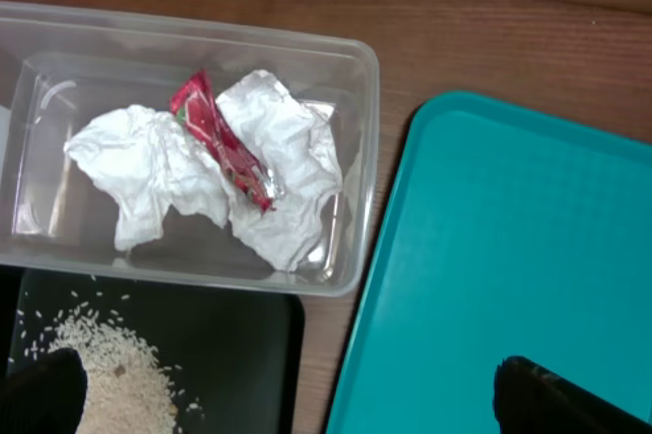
- You're looking through the wrist camera. How would you move to aim straight at the red packet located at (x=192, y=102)? Reply in plain English.
- Approximately 86 millimetres left and 2 millimetres up.
- Tell me the along-axis distance from the gripper's tips to the red packet. Reply in plain English.
- About 303 millimetres along the axis.
- Give the distance from the end effector fingertips to the black tray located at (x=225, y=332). Reply in plain English.
- Looks like 311 millimetres.
